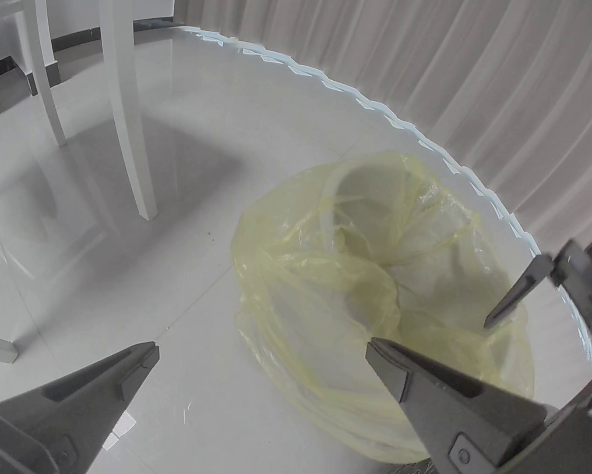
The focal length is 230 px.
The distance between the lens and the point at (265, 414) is 26.0 centimeters.
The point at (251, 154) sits 54.3 centimeters from the camera.
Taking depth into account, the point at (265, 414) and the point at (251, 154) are 53.7 centimeters apart.
